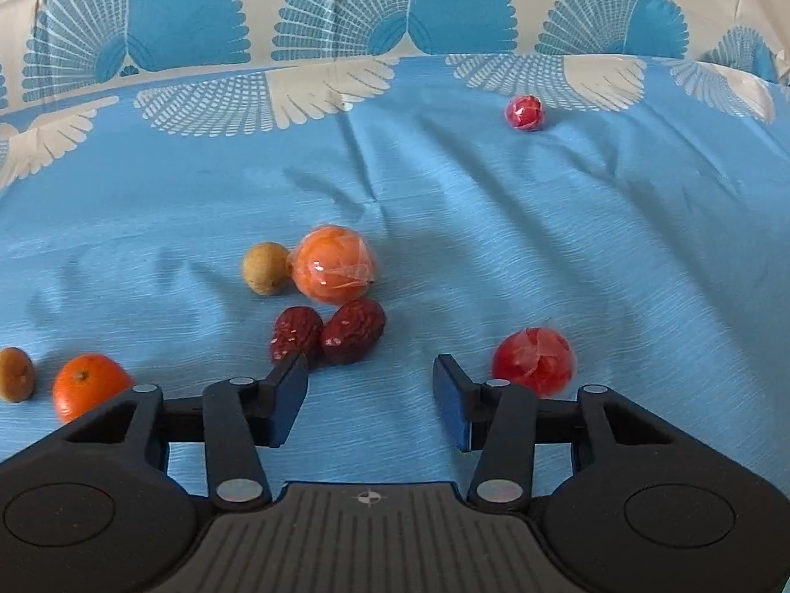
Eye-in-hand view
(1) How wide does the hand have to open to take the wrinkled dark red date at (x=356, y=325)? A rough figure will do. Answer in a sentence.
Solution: The wrinkled dark red date at (x=356, y=325) is approximately 0.02m in width.
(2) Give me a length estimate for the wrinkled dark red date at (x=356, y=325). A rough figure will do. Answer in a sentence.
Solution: The physical length of the wrinkled dark red date at (x=356, y=325) comes to roughly 0.03m.
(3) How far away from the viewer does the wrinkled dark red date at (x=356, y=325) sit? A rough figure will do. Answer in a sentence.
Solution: In camera coordinates, the wrinkled dark red date at (x=356, y=325) has a depth of 0.18m.
